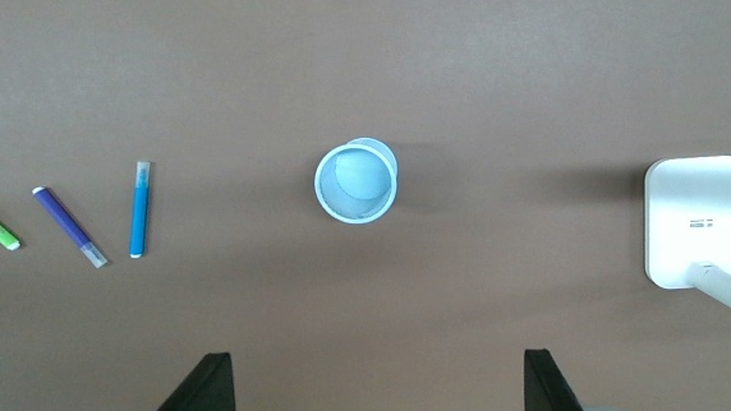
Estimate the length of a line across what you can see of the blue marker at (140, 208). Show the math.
True size ≈ 13.2 cm
Edges: (136, 258), (144, 161)
Apparent size = √((144 - 136)² + (258 - 161)²) = 97 px
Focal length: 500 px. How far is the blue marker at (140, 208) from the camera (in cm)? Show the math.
Depth = focal length · true size / apparent size = 500 · 13.2 / 97 = 68.0 cm
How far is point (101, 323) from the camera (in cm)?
69.2
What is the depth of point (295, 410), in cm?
70.1
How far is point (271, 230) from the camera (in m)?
0.658
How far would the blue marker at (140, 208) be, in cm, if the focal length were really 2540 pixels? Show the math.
Depth = focal length · true size / apparent size = 2540 · 13.2 / 97 = 345.6 cm
